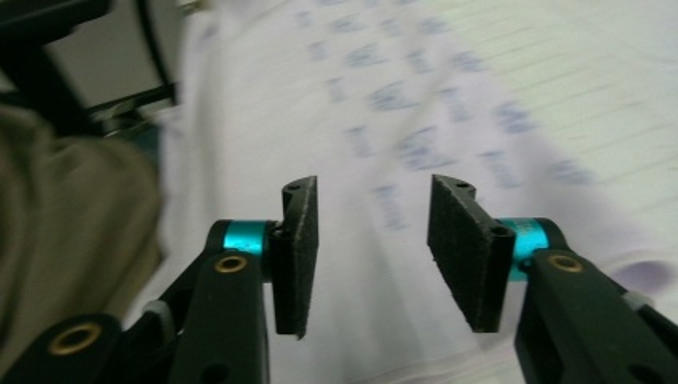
What's the depth to the towel at (376, 96), in centimeters? A rough figure will do.
Roughly 23 centimeters.
is pixel (330, 264) more distant from the lens than pixel (602, 317)
Yes.
Tell me the distance from the camera to pixel (358, 351). Measure in centimeters. A rough figure will do.
Roughly 14 centimeters.
Between pixel (555, 50) and pixel (133, 167), which is nearer the lens?
Pixel (555, 50).
Compute the depth of pixel (414, 112) in camera coordinates. Measure in centimeters. A rough figure will do.
Roughly 22 centimeters.
Tell me the distance from the camera to pixel (520, 90). Measure in centimeters. A rough figure will do.
Roughly 21 centimeters.
